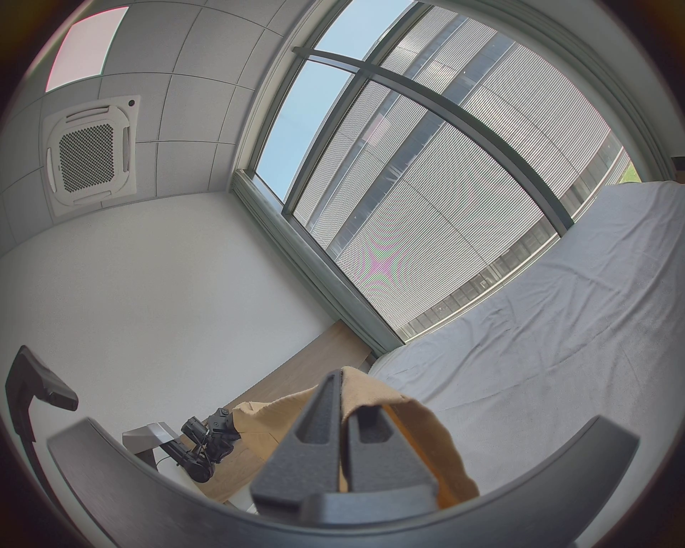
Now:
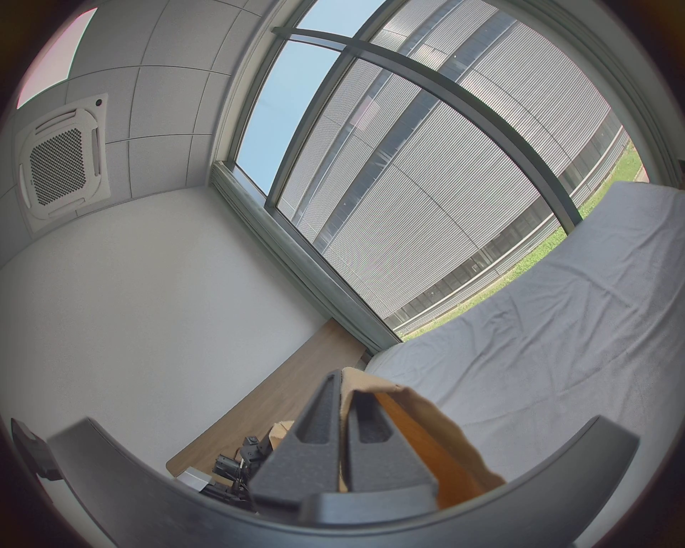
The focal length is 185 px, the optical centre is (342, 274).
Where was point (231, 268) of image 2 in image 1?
[248, 268]
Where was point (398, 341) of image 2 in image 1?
[403, 344]
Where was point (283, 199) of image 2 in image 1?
[298, 208]
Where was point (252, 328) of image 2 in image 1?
[265, 323]
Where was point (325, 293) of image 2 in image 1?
[335, 295]
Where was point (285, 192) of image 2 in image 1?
[301, 201]
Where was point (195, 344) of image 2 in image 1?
[210, 333]
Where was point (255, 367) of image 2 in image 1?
[265, 359]
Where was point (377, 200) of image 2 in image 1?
[385, 210]
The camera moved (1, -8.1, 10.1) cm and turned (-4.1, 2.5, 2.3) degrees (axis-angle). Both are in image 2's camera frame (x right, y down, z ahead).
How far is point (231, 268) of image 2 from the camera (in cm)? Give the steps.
In image 1: (248, 268)
Lens distortion: too large to triangulate
Estimated depth ≈ 136.1 cm
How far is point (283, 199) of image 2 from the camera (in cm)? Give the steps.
In image 1: (298, 208)
Lens distortion: small
Without the rotation = (298, 208) rotated by (4.1, -2.5, -2.3) degrees = (285, 194)
Shift in y = 194 - 199 = -5 px, too small to triangulate
Estimated depth ≈ 159.3 cm
